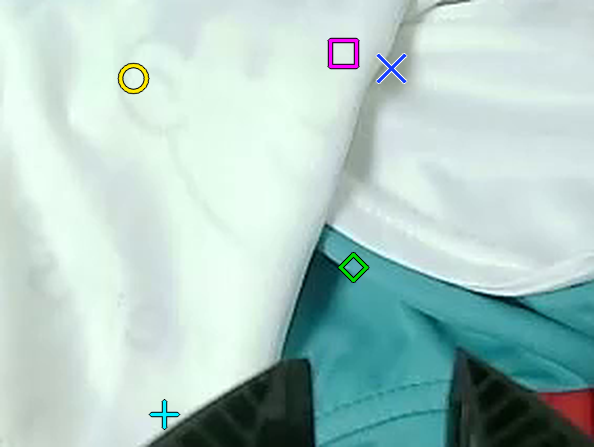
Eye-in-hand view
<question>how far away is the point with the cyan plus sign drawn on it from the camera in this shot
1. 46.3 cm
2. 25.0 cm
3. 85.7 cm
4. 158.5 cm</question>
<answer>2</answer>
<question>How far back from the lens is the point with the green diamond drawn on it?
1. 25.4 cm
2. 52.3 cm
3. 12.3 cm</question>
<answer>1</answer>
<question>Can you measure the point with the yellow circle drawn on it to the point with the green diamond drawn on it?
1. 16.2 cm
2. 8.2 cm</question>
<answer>2</answer>
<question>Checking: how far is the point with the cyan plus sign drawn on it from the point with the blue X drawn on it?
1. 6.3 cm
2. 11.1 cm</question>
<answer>2</answer>
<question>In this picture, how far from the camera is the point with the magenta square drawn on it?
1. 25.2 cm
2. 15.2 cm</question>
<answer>1</answer>
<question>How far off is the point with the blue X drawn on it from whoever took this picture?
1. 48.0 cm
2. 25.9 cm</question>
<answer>2</answer>
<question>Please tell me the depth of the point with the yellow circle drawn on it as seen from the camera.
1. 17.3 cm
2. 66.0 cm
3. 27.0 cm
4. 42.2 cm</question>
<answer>3</answer>
